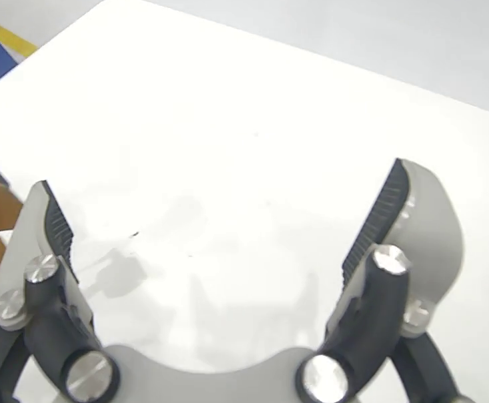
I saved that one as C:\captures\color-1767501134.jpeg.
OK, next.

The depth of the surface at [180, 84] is 50.5 cm.
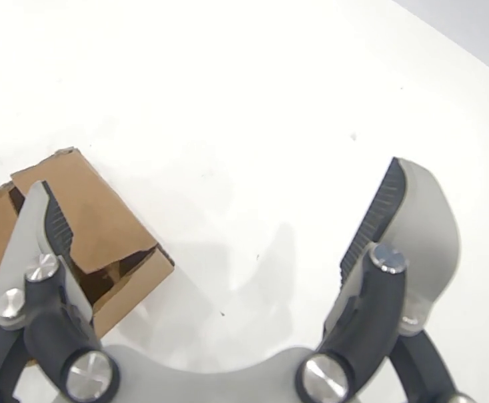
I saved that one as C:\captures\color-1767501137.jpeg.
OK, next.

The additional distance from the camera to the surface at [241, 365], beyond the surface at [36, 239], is 13.9 cm.
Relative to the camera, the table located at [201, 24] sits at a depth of 32.2 cm.
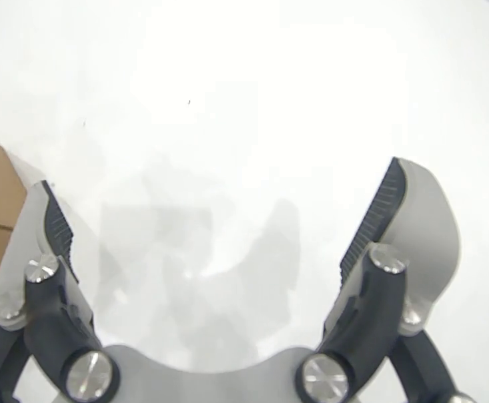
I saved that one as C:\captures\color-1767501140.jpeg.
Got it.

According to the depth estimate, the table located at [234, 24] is 25.5 cm from the camera.
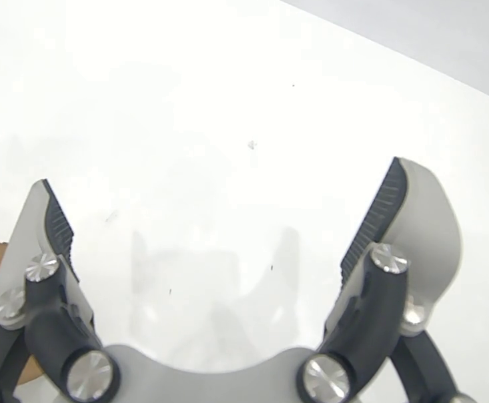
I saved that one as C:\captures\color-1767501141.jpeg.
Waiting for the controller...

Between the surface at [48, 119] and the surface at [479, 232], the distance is 38.9 cm.
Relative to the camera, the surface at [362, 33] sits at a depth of 124.4 cm.
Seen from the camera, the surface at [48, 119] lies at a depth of 28.3 cm.
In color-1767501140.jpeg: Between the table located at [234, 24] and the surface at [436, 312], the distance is 25.6 cm.
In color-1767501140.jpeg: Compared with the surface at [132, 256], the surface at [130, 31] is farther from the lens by 3.6 cm.
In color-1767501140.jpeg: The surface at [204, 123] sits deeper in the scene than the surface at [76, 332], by 16.0 cm.
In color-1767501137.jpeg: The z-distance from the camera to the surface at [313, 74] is 31.6 cm.
